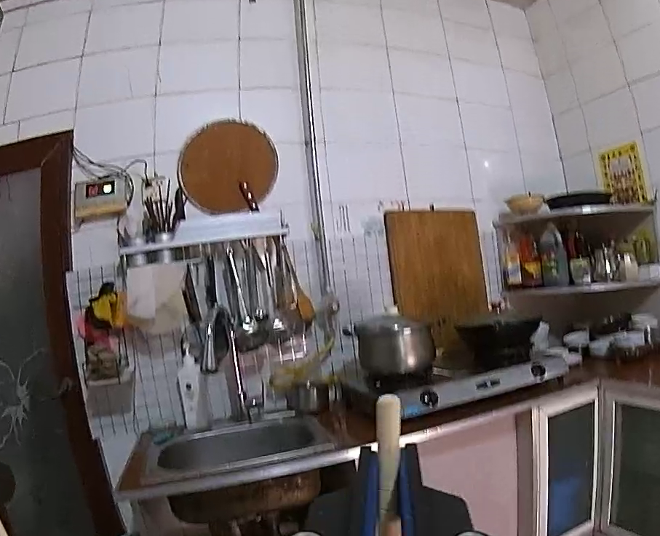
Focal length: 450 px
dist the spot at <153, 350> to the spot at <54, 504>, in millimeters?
759mm

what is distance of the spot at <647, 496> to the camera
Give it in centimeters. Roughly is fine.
109cm

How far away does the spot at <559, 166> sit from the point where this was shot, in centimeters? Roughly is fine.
212cm

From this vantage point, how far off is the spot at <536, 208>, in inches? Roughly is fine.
70in

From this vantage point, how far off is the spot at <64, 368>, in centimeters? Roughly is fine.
139cm

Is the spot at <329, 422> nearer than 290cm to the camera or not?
yep

